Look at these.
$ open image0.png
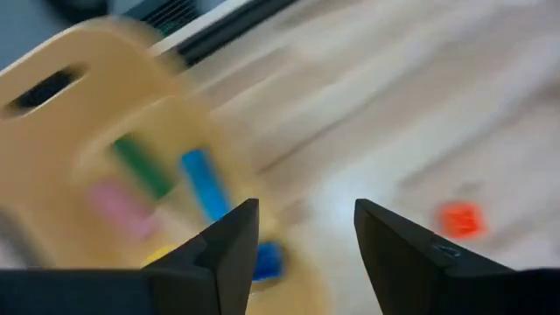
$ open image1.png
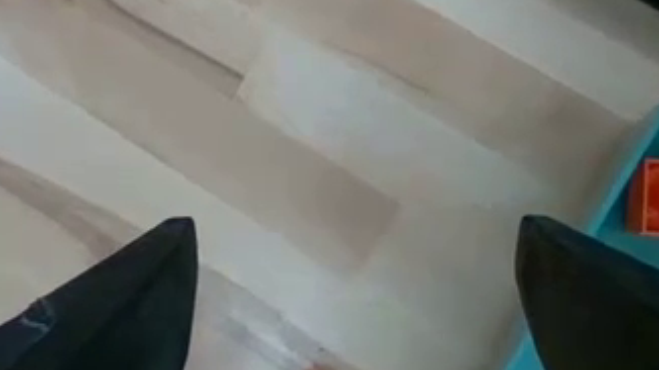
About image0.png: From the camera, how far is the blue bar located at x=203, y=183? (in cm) From where the picture was taken, the blue bar located at x=203, y=183 is about 29.2 centimetres away.
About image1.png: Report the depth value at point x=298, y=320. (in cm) The distance between the lens and point x=298, y=320 is 31.6 centimetres.
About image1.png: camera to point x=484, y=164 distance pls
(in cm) Point x=484, y=164 sits 31.0 centimetres from the camera.
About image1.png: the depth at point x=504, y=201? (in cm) Seen from the camera, point x=504, y=201 lies at a depth of 30.9 centimetres.
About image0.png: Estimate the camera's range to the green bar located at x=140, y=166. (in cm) The green bar located at x=140, y=166 lies at roughly 29.3 centimetres from the camera.
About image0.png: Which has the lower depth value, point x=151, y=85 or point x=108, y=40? Looking at point x=151, y=85 and point x=108, y=40, the camera sits closer to point x=108, y=40.
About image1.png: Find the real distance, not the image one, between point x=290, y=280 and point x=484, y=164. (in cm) Straight-line distance, point x=290, y=280 to point x=484, y=164: 10.6 centimetres.
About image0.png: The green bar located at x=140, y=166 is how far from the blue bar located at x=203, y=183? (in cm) Going straight from the blue bar located at x=203, y=183 to the green bar located at x=140, y=166 covers 6.8 centimetres.
